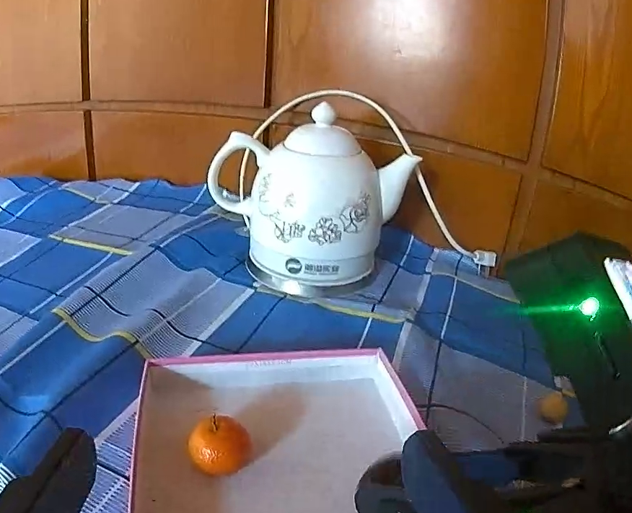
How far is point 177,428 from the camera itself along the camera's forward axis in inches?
11.22

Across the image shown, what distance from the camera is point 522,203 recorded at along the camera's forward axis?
57.5 centimetres

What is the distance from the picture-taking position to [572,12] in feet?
1.454

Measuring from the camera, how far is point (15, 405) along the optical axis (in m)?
0.274

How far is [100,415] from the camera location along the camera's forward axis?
0.281m

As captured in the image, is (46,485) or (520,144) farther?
(520,144)

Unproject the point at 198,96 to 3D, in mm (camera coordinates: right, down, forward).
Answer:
(-183, -266, 673)

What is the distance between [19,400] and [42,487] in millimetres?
282

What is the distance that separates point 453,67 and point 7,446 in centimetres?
63.2

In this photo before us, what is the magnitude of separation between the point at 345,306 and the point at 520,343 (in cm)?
20.2

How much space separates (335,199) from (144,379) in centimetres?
25.6

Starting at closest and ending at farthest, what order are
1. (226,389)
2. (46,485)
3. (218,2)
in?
(46,485)
(226,389)
(218,2)

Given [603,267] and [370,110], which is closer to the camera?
[603,267]

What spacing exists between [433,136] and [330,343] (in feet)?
1.110

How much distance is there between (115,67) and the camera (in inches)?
27.30

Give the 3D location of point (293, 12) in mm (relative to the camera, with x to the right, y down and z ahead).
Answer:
(-20, -353, 571)

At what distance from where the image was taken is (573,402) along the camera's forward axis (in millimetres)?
370

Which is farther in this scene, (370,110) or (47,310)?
(370,110)

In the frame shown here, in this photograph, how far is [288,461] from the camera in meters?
0.274

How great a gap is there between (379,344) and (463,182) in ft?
0.989

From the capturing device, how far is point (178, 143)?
720 millimetres

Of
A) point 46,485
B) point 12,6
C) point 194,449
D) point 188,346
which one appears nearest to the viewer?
point 46,485

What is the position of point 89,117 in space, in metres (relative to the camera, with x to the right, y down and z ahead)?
(-0.428, -0.286, 0.755)
